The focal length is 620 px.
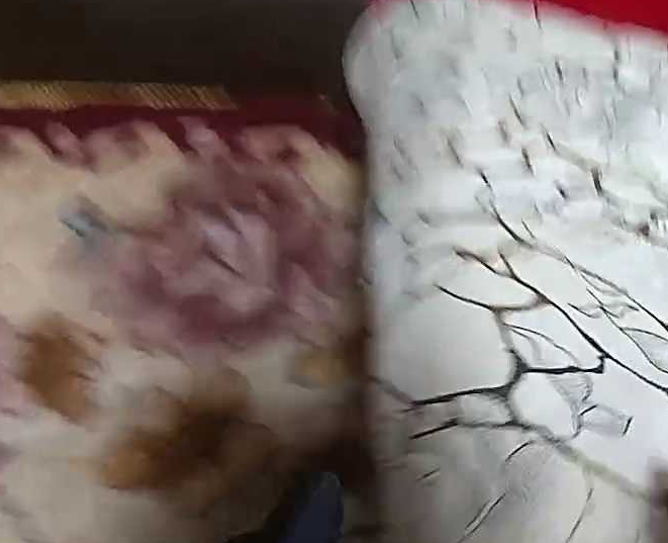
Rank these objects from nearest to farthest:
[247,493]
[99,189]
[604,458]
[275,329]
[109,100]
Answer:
1. [604,458]
2. [247,493]
3. [275,329]
4. [99,189]
5. [109,100]

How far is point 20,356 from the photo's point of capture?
0.749ft

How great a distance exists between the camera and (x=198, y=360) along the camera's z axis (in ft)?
0.743

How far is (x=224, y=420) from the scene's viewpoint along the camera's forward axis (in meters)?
0.208

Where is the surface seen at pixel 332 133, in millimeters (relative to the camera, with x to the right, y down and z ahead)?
(-3, -74, 338)

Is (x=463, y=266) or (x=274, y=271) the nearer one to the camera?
(x=463, y=266)

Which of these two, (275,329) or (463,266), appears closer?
(463,266)

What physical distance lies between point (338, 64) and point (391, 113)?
251 millimetres

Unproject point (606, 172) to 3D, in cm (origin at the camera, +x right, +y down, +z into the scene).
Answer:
(7.8, -3.0, 16.7)

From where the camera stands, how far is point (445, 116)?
17.3 cm

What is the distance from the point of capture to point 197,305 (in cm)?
24.7

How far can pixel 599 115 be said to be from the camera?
181mm

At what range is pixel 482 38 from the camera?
201mm

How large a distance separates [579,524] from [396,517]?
3.2cm

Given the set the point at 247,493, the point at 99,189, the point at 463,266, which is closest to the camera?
the point at 463,266

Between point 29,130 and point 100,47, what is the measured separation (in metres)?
0.101

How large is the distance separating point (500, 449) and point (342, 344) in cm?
13.2

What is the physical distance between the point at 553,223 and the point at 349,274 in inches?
4.74

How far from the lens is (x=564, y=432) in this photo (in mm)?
101

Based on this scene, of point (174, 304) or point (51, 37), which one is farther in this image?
point (51, 37)

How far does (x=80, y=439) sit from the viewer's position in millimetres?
202

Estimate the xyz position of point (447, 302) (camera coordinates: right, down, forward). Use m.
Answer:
(0.023, 0.006, 0.125)

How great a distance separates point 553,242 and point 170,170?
22.8 centimetres
